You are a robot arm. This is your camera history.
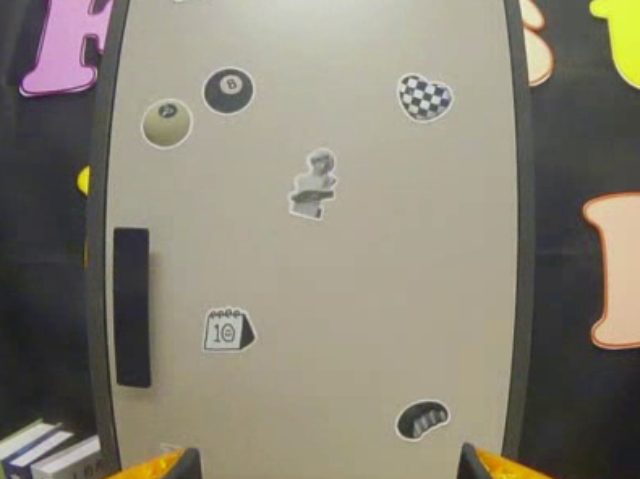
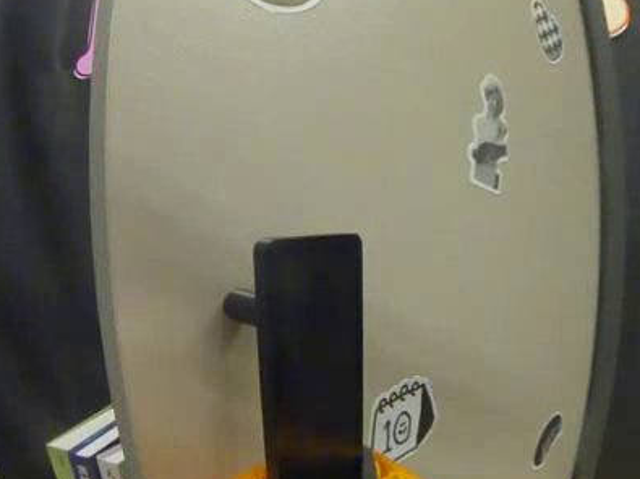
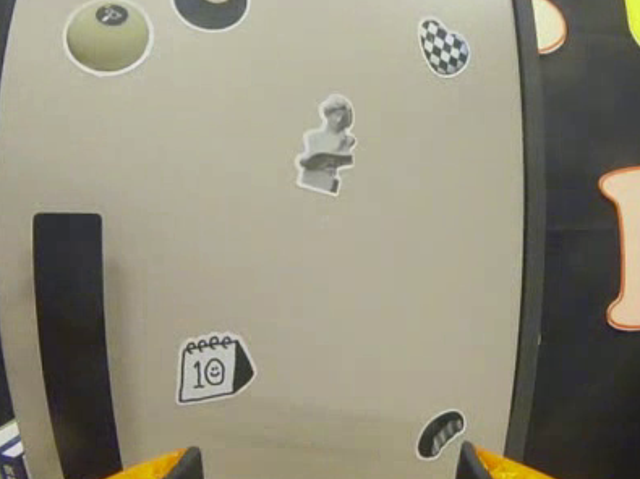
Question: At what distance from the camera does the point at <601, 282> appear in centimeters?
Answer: 80.5 cm, roughly.

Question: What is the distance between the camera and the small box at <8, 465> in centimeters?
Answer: I'd estimate 48.8 cm.

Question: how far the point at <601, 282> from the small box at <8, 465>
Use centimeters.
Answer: The distance is about 92.4 cm.

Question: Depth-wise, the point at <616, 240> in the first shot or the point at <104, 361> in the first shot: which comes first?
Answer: The point at <104, 361> in the first shot, it seems.

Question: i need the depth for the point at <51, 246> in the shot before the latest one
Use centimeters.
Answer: 50.6 cm from the camera.

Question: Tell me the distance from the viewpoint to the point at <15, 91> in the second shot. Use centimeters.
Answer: It's 50.8 cm away.

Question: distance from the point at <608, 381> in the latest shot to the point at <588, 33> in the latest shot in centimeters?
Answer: It's about 72.6 cm.

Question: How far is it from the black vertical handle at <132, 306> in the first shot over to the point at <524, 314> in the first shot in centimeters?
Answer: Approximately 32.6 cm.

